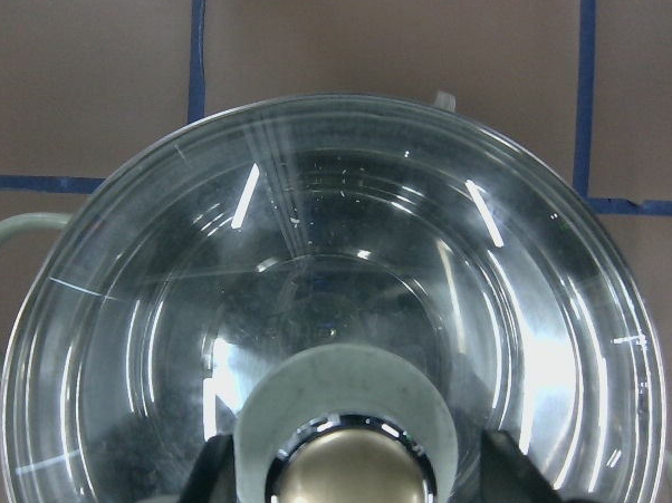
**How far forward until the jaws are level with the lid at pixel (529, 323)?**
Approximately 82 millimetres.

**Gripper-to-lid alignment offset, please.**
Right by 86 millimetres and up by 22 millimetres.

